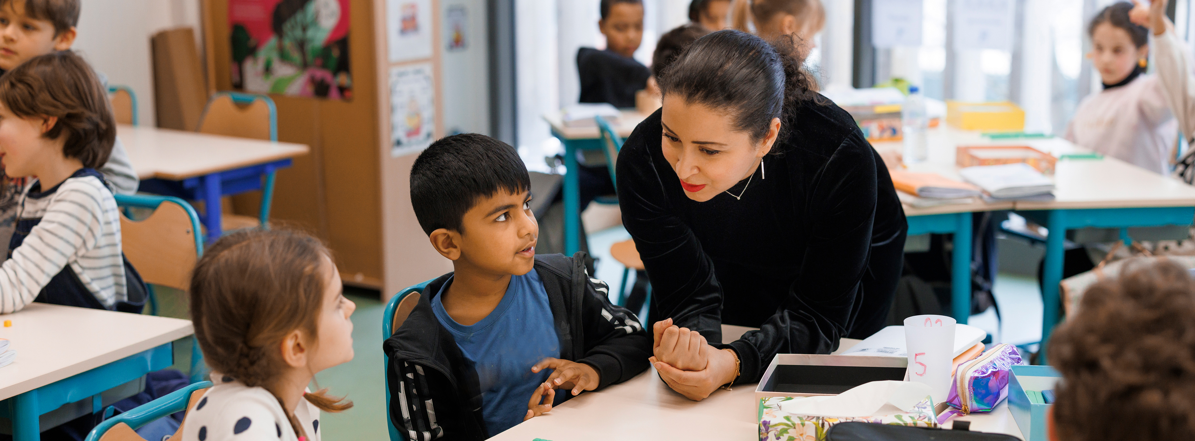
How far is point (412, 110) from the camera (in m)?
3.854
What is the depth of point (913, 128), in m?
3.377
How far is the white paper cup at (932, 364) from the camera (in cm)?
120.9
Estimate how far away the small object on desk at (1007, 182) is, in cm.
262.5
